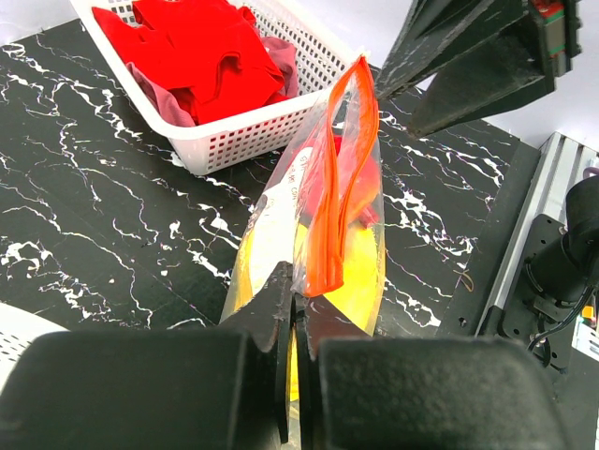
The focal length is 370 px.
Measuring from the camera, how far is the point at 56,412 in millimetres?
30

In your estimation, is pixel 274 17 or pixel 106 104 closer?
pixel 106 104

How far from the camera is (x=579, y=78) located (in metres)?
0.535

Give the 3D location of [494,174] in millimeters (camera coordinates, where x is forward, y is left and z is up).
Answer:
(519, -277, 77)

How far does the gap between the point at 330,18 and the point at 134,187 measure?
501mm

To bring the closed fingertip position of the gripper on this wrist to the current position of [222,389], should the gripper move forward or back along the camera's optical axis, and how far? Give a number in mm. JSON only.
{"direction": "back", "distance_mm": 116}

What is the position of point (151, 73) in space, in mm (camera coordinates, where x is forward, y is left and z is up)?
(411, 170, 176)

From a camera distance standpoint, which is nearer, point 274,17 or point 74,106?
point 74,106

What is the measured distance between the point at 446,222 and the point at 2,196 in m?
0.507

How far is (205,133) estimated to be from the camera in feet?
1.101

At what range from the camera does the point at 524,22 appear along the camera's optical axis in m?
0.185

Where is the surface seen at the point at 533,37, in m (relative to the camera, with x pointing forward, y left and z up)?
(0.185, -0.119, 0.097)

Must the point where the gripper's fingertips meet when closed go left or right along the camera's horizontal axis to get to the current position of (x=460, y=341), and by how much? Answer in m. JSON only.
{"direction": "right", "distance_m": 0.017}

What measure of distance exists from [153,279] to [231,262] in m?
0.078

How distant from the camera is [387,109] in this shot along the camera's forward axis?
0.568m

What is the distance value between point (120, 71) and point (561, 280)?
1.641 ft

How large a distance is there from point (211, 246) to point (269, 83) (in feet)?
0.675

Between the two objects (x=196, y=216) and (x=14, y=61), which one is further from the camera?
(x=14, y=61)

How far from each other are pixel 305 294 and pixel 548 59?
18.7 centimetres

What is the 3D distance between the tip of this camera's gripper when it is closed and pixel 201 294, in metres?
0.232

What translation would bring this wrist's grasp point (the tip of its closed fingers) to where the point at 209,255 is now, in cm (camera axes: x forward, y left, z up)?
(23.2, 9.4, -0.9)

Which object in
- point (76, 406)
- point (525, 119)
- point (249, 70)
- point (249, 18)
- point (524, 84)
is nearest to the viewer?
point (76, 406)

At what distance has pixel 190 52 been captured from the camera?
43.1 cm

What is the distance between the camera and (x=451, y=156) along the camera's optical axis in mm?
528

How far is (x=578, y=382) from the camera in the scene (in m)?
0.355

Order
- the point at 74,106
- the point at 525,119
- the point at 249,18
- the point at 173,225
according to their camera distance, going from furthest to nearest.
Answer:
the point at 525,119 > the point at 249,18 > the point at 74,106 > the point at 173,225

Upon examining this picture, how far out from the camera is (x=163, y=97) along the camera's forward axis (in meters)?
0.389
